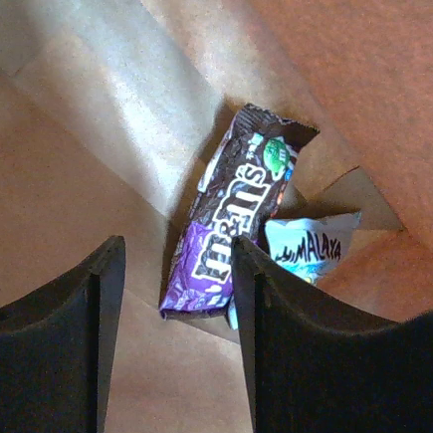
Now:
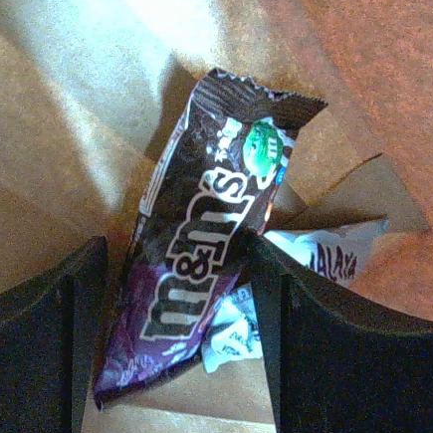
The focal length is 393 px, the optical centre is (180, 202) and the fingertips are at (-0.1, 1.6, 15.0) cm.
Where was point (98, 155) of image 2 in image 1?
[169, 155]
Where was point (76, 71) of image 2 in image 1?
[161, 103]
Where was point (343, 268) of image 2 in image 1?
[330, 250]
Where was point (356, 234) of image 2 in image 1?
[337, 224]
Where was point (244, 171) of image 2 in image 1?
[264, 167]
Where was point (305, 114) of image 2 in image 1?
[304, 137]
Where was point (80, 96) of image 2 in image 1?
[163, 117]
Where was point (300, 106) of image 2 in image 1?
[300, 130]
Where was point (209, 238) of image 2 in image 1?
[240, 211]
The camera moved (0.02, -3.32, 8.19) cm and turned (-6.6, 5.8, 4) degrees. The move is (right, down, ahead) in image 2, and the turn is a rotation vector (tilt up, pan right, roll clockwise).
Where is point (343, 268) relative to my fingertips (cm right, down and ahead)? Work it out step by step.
Match in image 1: (330, 250)
Lens distortion: small
Corrected for the turn = (330, 250) rotated by (6.6, -5.8, -4) degrees = (287, 195)
Disparity in y = 195 - 268 = -73 px
Pixels from centre = 195 - 202 = -7 px
Depth = (focal length * move down - pixels from centre * move ahead) / disparity = (393 * (-3.32) - (-7) * 8.19) / (-73) = (-1304.76 - (-57.33)) / (-73) = -1247.43 / (-73) = 17.1 cm
Right of the camera = (x - centre x) * depth / focal length = (343 - 180) * 17.1 / 393 = 7.1 cm
Down from the camera = (y - centre y) * depth / focal length = (268 - 202) * 17.1 / 393 = 2.9 cm
Offset = (right, down, depth) - fingertips = (7.1, 2.9, 17.1) - (-0.1, 1.6, 15.0) = (7.2, 1.3, 2.1) cm
Would closing now pinch that exact spot? no
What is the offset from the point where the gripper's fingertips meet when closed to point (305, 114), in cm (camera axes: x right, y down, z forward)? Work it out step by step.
Match in image 1: (304, 137)
Lens distortion: small
Corrected for the turn = (304, 137) rotated by (6.6, -5.8, -4) degrees = (258, 84)
Disparity in x = 258 - 305 = -47 px
Pixels from centre = 258 - 180 = 78 px
Depth = (focal length * move right - pixels from centre * move ahead) / disparity = (393 * 0.02 - 78 * 8.19) / (-47) = (7.86 - 638.82) / (-47) = -630.96 / (-47) = 13.4 cm
Right of the camera = (x - centre x) * depth / focal length = (305 - 180) * 13.4 / 393 = 4.3 cm
Down from the camera = (y - centre y) * depth / focal length = (114 - 202) * 13.4 / 393 = -3.0 cm
Offset = (right, down, depth) - fingertips = (4.3, -3.0, 13.4) - (-0.1, 1.6, 15.0) = (4.4, -4.6, -1.6) cm
Would closing now pinch that exact spot? no
